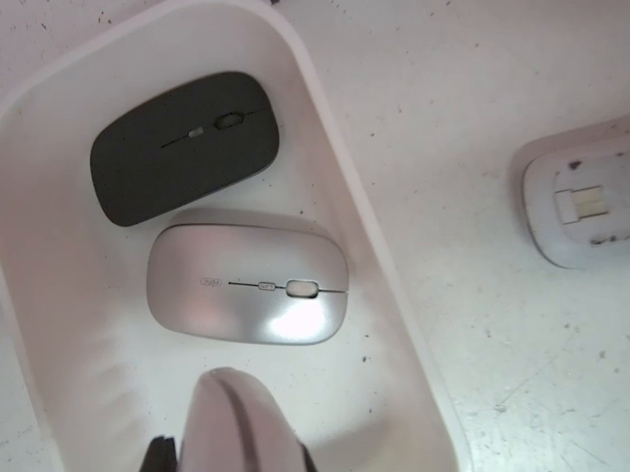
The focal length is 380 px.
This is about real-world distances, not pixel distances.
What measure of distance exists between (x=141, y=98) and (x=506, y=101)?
0.644 ft

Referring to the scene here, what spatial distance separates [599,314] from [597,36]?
13.5cm

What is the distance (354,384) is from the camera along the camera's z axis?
20.9cm

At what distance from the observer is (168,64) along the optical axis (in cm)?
18.4

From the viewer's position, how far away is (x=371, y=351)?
0.692 feet

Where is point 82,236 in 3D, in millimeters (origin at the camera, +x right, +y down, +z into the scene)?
(-143, 0, 212)

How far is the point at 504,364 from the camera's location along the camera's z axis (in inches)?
8.43

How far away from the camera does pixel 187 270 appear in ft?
0.632

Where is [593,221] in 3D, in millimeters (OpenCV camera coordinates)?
(124, -5, 196)

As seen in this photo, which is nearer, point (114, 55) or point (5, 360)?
point (114, 55)

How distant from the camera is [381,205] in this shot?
219 millimetres

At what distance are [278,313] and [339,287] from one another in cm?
3.3

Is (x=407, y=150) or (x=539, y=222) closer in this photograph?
(x=539, y=222)

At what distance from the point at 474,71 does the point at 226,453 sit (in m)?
0.221

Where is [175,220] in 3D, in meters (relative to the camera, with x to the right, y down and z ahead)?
(-0.084, -0.008, 0.215)

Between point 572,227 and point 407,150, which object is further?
point 407,150

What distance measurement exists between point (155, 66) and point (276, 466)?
18.0 centimetres

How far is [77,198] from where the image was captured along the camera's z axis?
0.215 meters

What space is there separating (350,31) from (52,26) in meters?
0.190

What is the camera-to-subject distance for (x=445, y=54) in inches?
8.87

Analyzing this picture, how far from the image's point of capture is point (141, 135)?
0.198 metres
